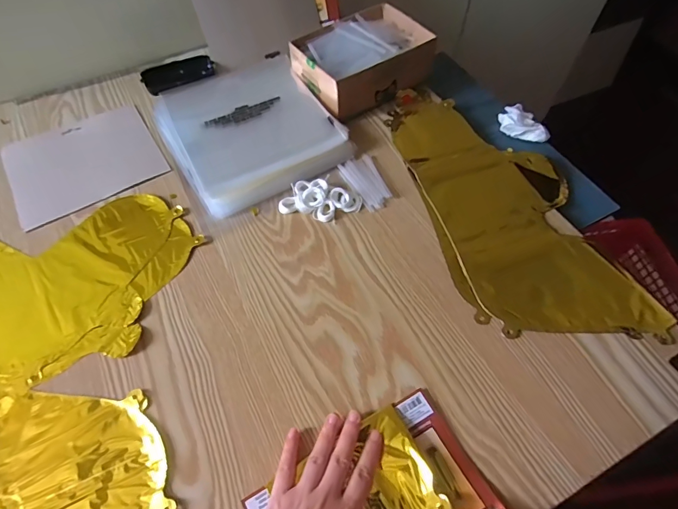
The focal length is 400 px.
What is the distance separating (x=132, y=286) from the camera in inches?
18.24

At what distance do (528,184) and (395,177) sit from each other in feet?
0.602

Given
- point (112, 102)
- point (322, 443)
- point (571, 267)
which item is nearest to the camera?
point (322, 443)

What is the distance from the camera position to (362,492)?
33.4 centimetres

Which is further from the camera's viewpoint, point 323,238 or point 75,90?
point 75,90

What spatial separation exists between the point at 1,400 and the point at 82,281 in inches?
5.58

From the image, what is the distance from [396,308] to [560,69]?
1.311 metres

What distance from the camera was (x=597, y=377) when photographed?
1.328ft

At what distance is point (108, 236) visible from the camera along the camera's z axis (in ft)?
1.640

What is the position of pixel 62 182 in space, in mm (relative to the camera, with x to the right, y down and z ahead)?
(-384, -100, 552)

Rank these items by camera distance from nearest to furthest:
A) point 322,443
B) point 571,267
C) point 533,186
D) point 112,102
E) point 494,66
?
point 322,443 < point 571,267 < point 533,186 < point 112,102 < point 494,66

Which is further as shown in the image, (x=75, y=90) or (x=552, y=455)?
(x=75, y=90)

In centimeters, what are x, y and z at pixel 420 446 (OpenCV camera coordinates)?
(7.5, 17.7, 36.7)

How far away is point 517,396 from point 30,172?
687 mm

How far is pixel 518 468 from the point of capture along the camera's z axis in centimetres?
36.1

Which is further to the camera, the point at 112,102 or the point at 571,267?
the point at 112,102

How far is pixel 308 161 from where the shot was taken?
543 millimetres

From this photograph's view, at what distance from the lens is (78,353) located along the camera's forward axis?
422 millimetres

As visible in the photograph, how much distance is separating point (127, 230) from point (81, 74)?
397mm

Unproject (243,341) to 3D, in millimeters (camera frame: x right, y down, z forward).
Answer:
(-103, 94, 427)

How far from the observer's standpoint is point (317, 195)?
51.5 cm

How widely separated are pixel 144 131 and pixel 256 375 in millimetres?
425

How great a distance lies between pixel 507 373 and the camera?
0.407 meters
